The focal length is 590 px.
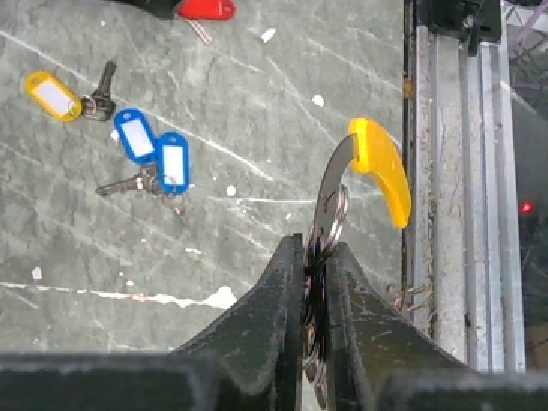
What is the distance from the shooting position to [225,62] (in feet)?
1.563

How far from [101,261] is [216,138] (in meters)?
0.123

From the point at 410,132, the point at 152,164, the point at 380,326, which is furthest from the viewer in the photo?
the point at 410,132

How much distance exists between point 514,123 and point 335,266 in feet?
1.426

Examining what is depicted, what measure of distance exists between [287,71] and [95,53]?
150 millimetres

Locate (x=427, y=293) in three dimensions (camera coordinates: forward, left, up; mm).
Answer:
(440, -116, -66)

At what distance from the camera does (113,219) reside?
16.68 inches

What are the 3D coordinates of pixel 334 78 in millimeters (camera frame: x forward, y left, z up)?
(485, -50, 106)

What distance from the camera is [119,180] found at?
0.434 metres

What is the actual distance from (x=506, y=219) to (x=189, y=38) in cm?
29.7

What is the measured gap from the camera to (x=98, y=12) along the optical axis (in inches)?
18.68

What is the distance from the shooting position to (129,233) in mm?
422

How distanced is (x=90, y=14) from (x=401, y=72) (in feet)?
0.851

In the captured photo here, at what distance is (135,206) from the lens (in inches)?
16.89

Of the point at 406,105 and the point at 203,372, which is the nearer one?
the point at 203,372

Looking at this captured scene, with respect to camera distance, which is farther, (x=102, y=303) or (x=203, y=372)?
(x=102, y=303)

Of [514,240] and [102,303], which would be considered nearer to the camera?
[102,303]

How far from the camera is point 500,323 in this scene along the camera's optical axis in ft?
1.438

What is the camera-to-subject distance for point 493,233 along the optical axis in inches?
18.07

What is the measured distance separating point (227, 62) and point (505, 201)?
255mm

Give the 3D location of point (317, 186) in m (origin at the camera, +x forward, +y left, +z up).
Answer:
(0.453, -0.034, 0.015)

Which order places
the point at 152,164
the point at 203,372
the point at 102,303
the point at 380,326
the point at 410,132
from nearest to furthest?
the point at 203,372
the point at 380,326
the point at 102,303
the point at 152,164
the point at 410,132

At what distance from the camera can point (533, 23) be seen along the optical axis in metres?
0.530
